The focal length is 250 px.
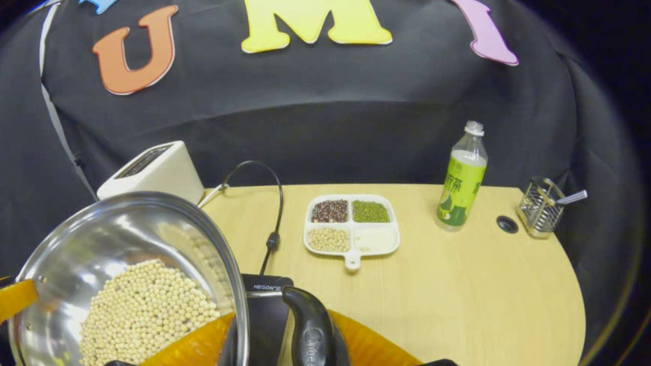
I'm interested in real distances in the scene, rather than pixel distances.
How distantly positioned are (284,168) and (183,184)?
0.936ft

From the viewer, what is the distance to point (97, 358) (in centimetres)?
7.7

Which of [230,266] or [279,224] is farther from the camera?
[279,224]

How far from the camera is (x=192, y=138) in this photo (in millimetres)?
585

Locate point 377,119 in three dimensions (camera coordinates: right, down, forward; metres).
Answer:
(0.135, -0.185, 0.589)

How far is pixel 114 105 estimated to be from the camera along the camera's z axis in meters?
0.465

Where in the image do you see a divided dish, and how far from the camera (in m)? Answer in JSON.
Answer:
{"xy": [352, 225], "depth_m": 0.408}

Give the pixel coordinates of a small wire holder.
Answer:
(539,207)

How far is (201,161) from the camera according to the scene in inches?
24.61

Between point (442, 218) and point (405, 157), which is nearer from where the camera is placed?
point (442, 218)

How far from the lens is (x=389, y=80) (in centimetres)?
53.8

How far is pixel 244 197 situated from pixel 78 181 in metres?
0.586

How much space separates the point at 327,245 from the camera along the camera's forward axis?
37.3 cm

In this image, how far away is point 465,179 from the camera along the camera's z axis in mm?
347

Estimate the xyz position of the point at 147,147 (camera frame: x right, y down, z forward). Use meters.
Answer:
(-0.513, -0.148, 0.572)

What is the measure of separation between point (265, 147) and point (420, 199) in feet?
1.338

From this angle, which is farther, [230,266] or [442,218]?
[442,218]

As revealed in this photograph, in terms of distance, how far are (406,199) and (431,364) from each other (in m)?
0.455

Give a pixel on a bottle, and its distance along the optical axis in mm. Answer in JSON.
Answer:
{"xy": [461, 177], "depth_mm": 350}

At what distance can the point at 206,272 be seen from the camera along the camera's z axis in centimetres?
16.8
